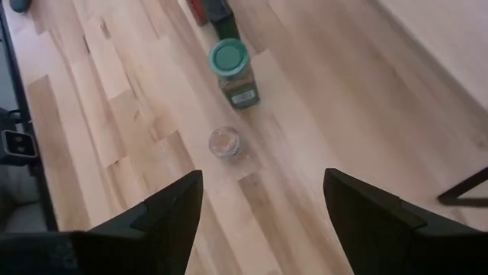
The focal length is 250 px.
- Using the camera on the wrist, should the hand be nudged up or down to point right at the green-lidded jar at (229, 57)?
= up
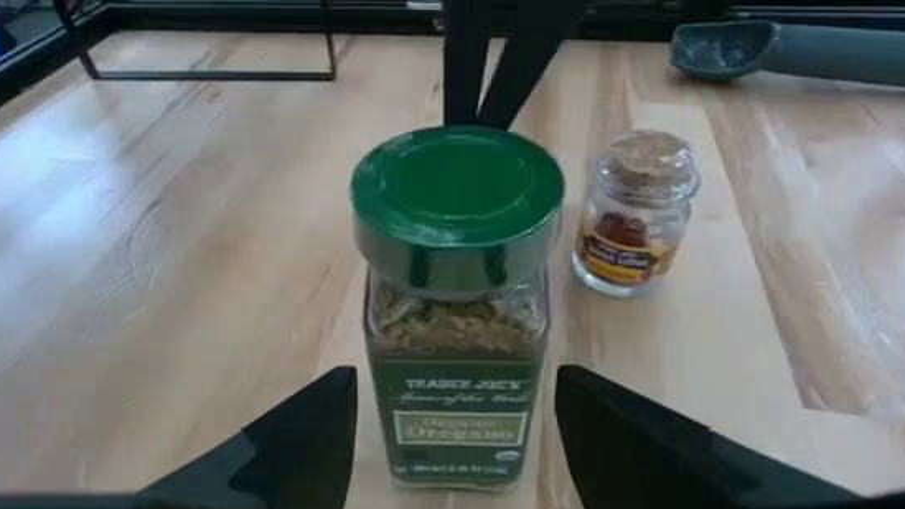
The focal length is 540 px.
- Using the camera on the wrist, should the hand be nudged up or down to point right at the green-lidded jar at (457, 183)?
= up
